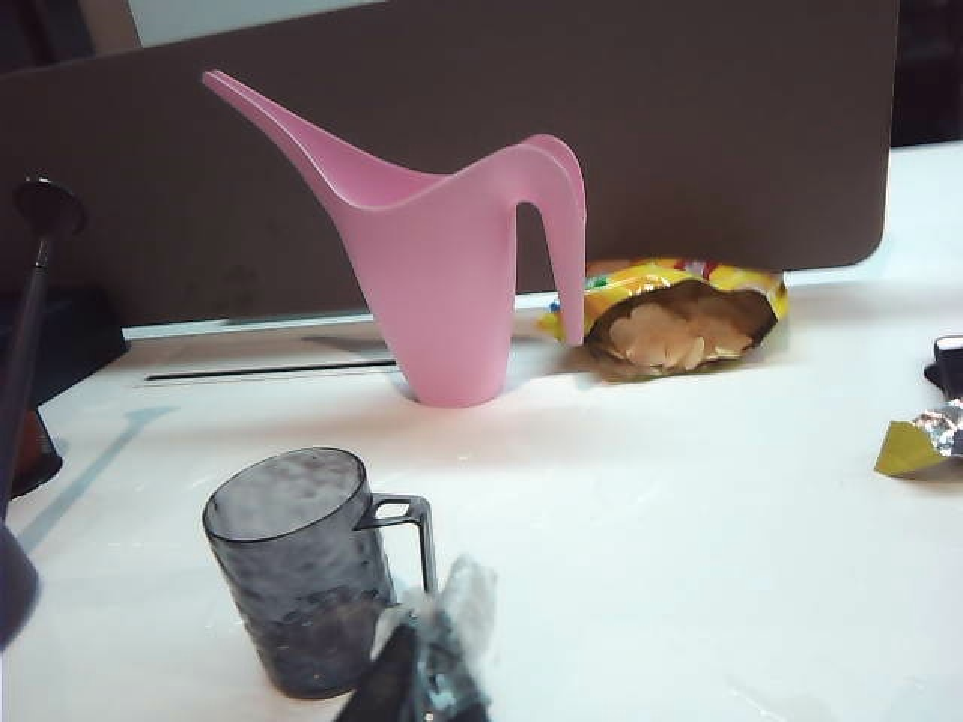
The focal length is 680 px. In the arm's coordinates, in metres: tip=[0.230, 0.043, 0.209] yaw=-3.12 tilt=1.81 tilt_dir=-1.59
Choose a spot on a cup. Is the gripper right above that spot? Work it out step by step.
Cup: at (319, 587)
Where the gripper would land: below the image
Error right in the image ≈ -0.089 m
Error up in the image ≈ 0.184 m
Image right, in the arm's axes = (cos(yaw), sin(yaw)) = (cos(-3.12), sin(-3.12)) = (-1.000, -0.022)
Image up, in the arm's axes = (-sin(yaw), cos(yaw)) = (0.022, -1.000)
Move = error right × image right + error up × image up = -0.089 × (-1.000, -0.022) + 0.184 × (0.022, -1.000) = (0.093, -0.182) m
New position = tip + move = (0.230, 0.043) + (0.093, -0.182) = (0.323, -0.139) m
Length of the move = √(0.093² + (-0.182)²) = 0.204 m
Lined up (within 0.02 m)? 0.204 ≥ 0.02, so no
